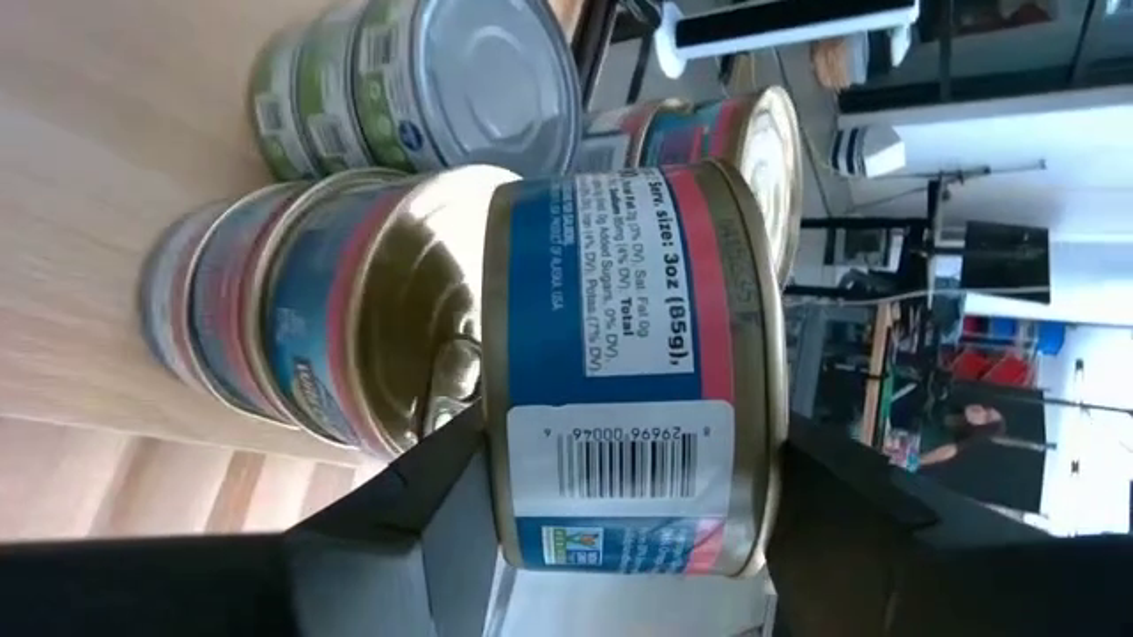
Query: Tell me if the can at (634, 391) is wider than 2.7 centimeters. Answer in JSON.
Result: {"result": true}
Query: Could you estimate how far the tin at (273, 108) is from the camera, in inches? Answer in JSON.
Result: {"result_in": 8.2}
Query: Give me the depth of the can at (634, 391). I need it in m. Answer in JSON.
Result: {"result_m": 0.082}
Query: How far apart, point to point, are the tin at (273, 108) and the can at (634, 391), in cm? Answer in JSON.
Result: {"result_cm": 19.4}
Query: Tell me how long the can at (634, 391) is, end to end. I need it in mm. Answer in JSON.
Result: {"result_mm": 67}
